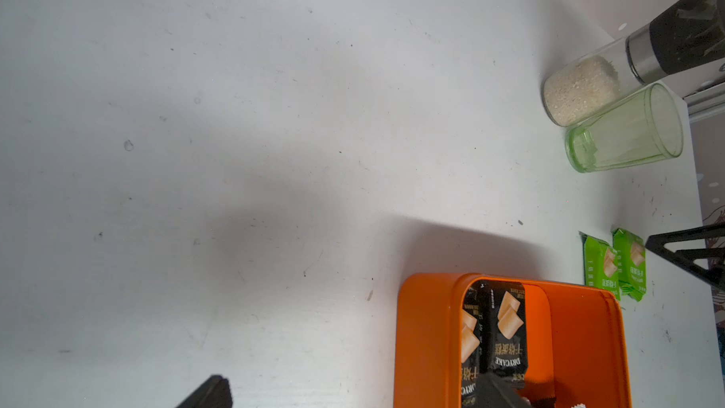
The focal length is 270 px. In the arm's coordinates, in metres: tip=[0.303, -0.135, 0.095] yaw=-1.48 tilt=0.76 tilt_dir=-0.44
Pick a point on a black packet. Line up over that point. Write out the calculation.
Black packet: pixel (508, 330)
Going straight down, the gripper lands at: (297, 339)
Offset right in the image: about 0.156 m
Offset up in the image: about -0.001 m
Image right, in the arm's axes = (cos(yaw), sin(yaw)) = (cos(-1.48), sin(-1.48)) = (0.091, -0.996)
Image up, in the arm's axes = (-sin(yaw), cos(yaw)) = (0.996, 0.091)
Move = offset right * image right + offset up * image up = 0.156 * (0.091, -0.996) + (-0.001) * (0.996, 0.091) = (0.013, -0.155) m
Target = tip + move = (0.303, -0.135) + (0.013, -0.155) = (0.316, -0.290) m
Distance to move = sqrt(0.013^2 + (-0.155)^2) = 0.156 m
Already lined up (within 0.02 m)? 0.156 >= 0.02, so no
